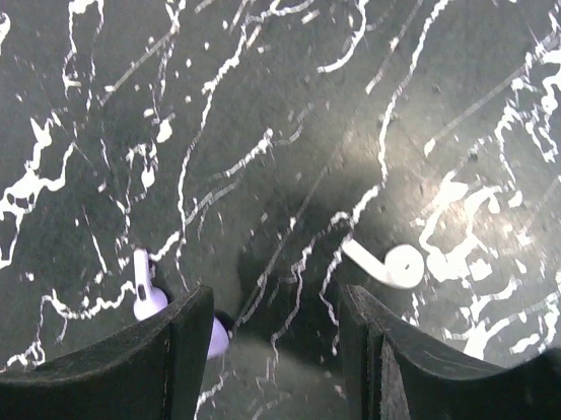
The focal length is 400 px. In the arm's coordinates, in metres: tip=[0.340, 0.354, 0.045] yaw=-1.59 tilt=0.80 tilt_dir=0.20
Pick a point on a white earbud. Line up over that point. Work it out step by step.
White earbud: pixel (401, 271)
Where the gripper would land: (289, 279)
Gap right in the picture: about 0.047 m
Gap up in the picture: about 0.006 m
Picture right, in the arm's axes = (cos(yaw), sin(yaw)) = (cos(-1.59), sin(-1.59)) = (-0.019, -1.000)
Picture up, in the arm's axes = (-sin(yaw), cos(yaw)) = (1.000, -0.019)
Move = gap right * picture right + gap up * picture up = 0.047 * (-0.019, -1.000) + 0.006 * (1.000, -0.019) = (0.005, -0.047) m
Goal = tip + move = (0.340, 0.354) + (0.005, -0.047) = (0.345, 0.307) m
Length of the move = sqrt(0.005^2 + (-0.047)^2) = 0.047 m
Already lined up (within 0.02 m)? 0.047 >= 0.02, so no
